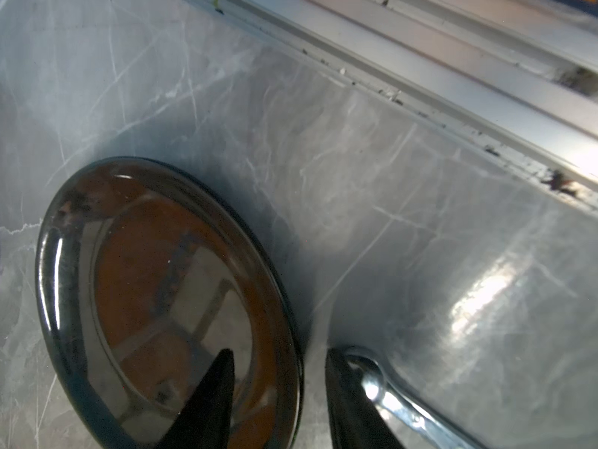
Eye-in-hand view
Prompt: Can you tell how far the surface at 433,342 is from the camera? (Unit: centimetres) Leave out the unit.
Response: 9.3

Prompt: Find the distance between the surface at 142,418 and the camera. (Unit: centimetres) Leave out the unit.
Response: 13.0

Prompt: Give the depth of the surface at 325,338 relative to the camera. (Unit: centimetres) Leave out the unit.
Response: 10.4

Prompt: Please estimate how far the surface at 217,360 lies from the surface at 325,338. (Unit: centimetres) Leave out the unit.
Response: 4.3

Prompt: Okay, how far behind the surface at 217,360 does the surface at 93,48 sit? (Unit: centimetres) Leave out the unit.
Response: 3.0

Prompt: Is it more than 5 cm from the camera to the surface at 524,130?
Response: Yes.

